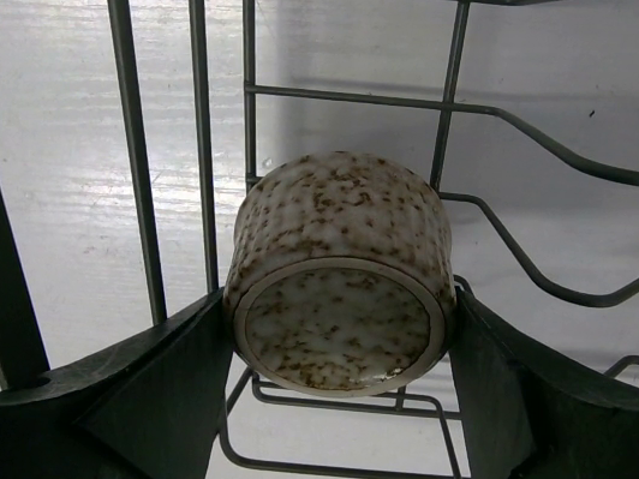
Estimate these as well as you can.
Question: Robot, how far are your fingertips from the speckled cup? Give it in metres. Leave out the unit.
Answer: 0.037

